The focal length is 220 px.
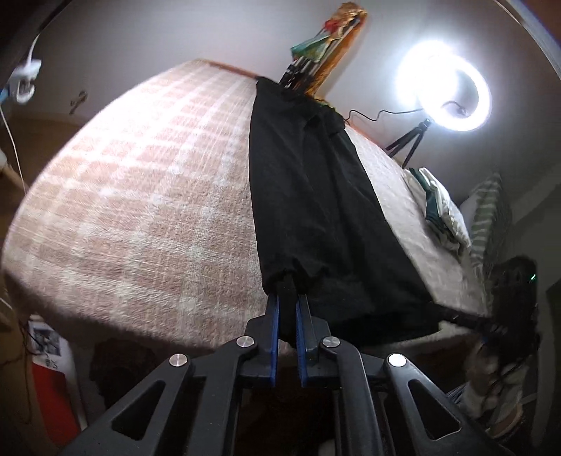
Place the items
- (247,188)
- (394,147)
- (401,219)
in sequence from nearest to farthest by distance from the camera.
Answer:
1. (247,188)
2. (401,219)
3. (394,147)

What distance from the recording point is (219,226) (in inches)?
6.98

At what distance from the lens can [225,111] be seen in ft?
0.92

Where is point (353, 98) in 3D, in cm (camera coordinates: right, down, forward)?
(21.7, -43.6, 52.7)

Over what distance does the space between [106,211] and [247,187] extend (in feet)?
0.46

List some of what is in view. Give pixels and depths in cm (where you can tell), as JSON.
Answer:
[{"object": "striped cushion", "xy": [487, 218]}, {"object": "glowing ring light", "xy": [443, 86]}, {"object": "small black tripod", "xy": [418, 131], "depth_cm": 53.3}, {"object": "pink-and-white checked blanket", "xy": [140, 218], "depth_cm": 14.5}]

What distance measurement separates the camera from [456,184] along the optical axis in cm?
73.9

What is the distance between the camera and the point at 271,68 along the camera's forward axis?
45.9 cm

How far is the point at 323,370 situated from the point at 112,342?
0.427 feet

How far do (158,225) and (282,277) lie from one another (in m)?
0.11

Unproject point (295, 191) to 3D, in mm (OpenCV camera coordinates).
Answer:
(14, -54, 228)

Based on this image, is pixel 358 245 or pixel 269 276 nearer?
pixel 269 276

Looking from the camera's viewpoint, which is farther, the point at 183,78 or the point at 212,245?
the point at 183,78

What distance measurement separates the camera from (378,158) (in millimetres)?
508

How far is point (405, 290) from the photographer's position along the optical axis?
227 mm

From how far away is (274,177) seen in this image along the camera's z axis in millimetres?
223

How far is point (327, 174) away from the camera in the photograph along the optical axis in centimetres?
29.5

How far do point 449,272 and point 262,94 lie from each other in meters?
0.58
